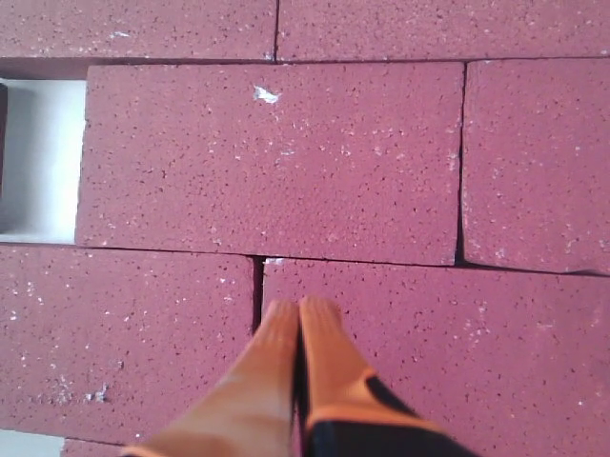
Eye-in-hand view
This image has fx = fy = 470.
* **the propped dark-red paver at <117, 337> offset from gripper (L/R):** Left 11.6 cm
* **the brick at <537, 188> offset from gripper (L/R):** Right 13.1 cm
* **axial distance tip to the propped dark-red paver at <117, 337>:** 15.2 cm
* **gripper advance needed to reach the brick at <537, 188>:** 14.5 cm
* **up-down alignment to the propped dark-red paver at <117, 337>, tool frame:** Down 11.0 cm
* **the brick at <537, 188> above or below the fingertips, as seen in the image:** Above
